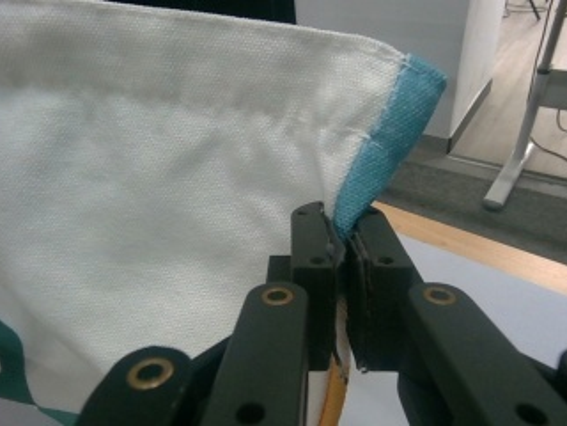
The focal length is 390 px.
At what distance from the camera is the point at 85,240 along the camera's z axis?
0.173 metres

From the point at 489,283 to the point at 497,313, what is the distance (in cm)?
3.5

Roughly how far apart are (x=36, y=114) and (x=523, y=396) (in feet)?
0.637

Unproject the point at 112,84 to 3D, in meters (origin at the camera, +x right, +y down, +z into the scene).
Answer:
(-0.068, -0.052, 0.158)

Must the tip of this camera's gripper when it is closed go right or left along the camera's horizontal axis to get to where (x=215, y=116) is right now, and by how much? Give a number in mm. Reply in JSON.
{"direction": "left", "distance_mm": 40}

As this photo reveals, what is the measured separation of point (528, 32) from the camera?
2796 mm

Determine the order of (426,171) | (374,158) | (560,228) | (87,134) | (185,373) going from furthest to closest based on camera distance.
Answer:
(426,171), (560,228), (87,134), (374,158), (185,373)

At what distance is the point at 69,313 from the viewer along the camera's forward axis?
0.173m

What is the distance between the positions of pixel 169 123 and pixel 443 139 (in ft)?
5.568

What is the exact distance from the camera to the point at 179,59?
0.452 feet

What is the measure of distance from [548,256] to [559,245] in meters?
0.070

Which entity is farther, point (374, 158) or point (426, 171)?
point (426, 171)

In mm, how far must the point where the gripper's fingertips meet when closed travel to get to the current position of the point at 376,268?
35

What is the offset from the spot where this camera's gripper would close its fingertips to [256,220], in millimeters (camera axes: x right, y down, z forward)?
(-25, -3, 37)

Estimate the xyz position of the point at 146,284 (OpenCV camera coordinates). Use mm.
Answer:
(-59, 31, 170)

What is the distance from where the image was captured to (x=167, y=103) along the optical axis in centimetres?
15.2

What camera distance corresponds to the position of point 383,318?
3.13 inches

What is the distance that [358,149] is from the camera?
0.106m

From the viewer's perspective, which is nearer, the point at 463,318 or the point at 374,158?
the point at 463,318

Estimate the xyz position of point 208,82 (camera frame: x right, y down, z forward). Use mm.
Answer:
(-27, -46, 138)

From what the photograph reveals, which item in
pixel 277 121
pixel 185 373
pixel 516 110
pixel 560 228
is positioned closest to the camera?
pixel 185 373

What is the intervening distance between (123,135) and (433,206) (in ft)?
4.671

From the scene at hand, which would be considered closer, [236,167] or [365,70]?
[365,70]

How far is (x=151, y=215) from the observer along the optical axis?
0.543 feet

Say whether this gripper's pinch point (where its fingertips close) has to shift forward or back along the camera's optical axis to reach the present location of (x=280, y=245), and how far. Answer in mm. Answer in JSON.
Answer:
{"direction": "forward", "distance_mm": 33}

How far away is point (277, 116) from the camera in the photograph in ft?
0.436

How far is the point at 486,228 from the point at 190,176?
1.390 meters
